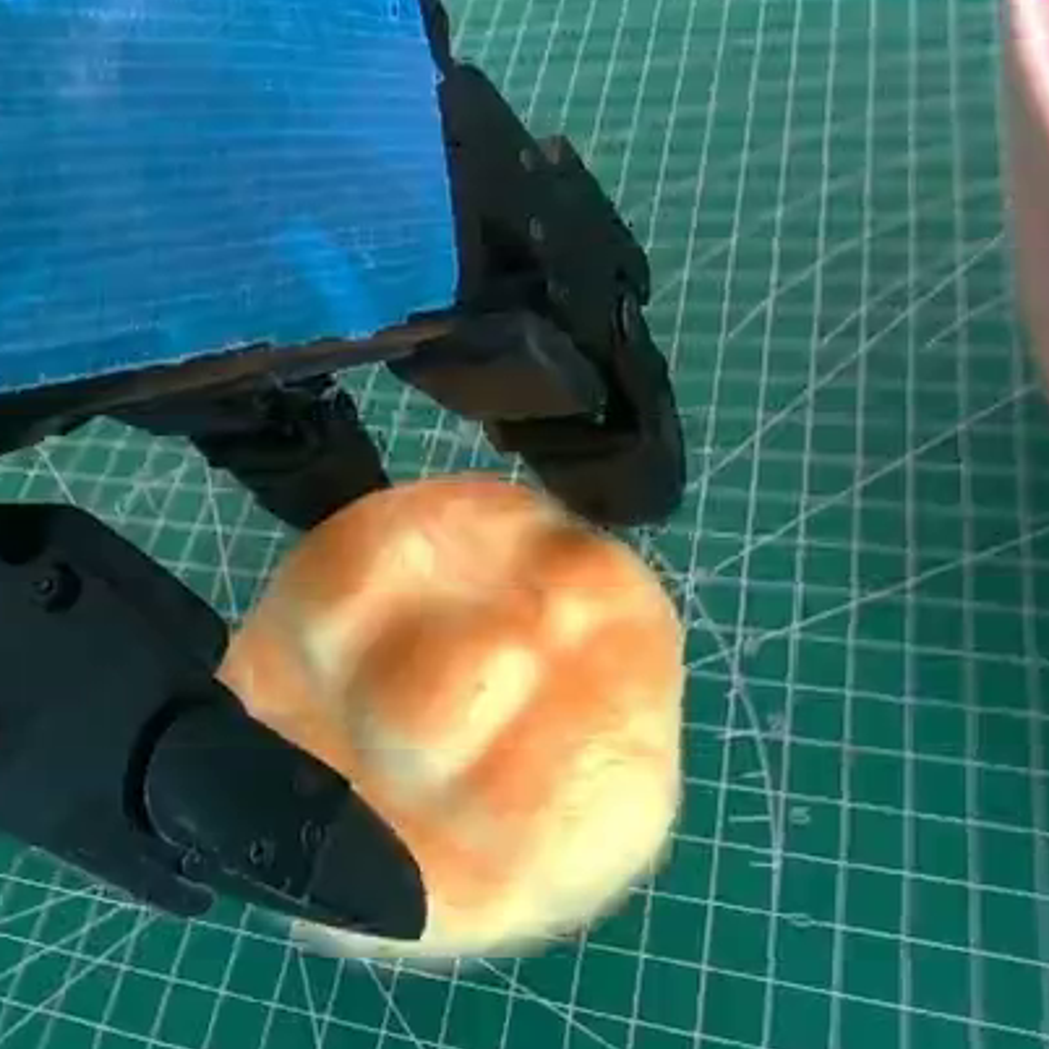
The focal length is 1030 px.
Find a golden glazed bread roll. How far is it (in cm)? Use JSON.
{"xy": [457, 643], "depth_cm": 14.7}
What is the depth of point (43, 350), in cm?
6.1
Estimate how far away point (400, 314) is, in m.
0.08
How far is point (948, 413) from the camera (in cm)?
20.0
